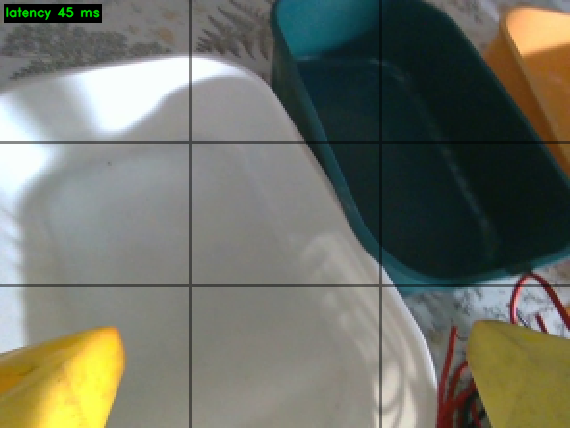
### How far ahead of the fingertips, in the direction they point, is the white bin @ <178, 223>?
0.130 metres

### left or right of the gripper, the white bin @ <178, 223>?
left

